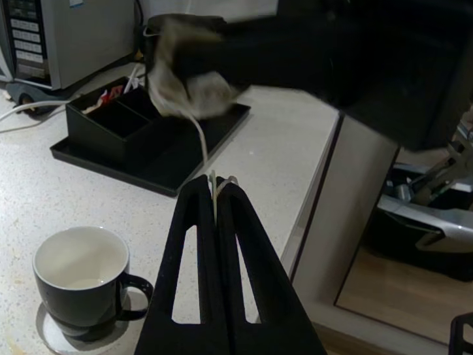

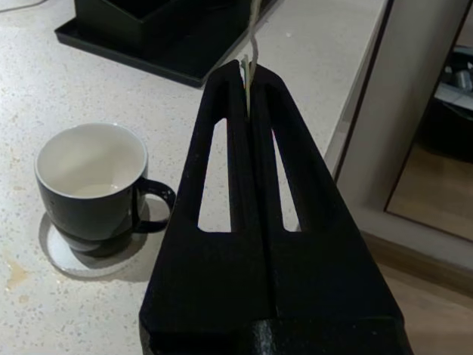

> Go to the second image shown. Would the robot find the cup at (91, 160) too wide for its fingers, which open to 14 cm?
no
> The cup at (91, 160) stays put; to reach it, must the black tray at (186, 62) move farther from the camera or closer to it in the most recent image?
closer
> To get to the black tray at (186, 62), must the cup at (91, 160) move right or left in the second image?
right
